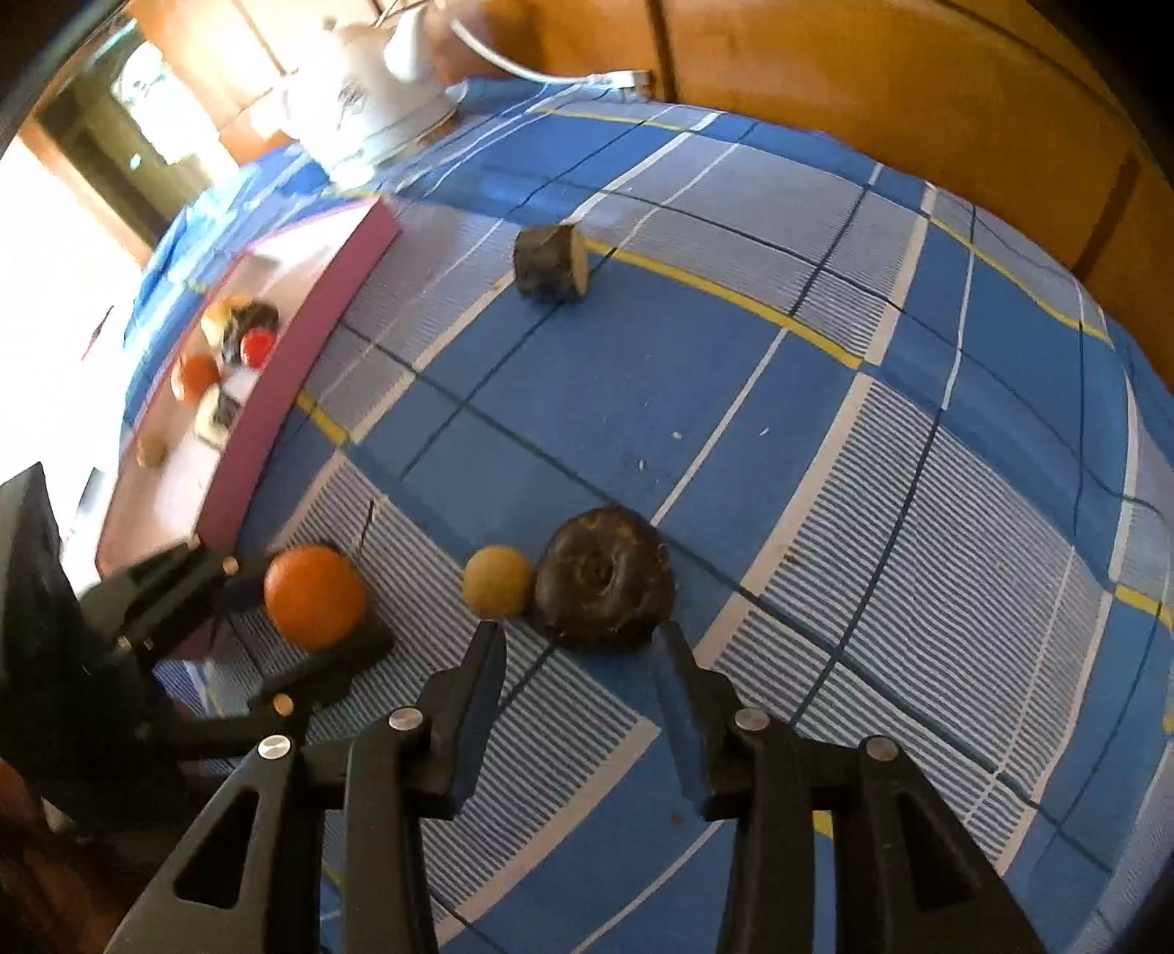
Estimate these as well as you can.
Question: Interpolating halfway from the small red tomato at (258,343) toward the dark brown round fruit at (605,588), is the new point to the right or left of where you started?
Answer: Right.

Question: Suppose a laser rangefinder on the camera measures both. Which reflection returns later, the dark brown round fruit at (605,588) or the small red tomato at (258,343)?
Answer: The small red tomato.

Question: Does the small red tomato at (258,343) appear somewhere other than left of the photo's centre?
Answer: No.

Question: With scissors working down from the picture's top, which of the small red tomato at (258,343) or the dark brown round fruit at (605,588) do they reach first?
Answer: The small red tomato.

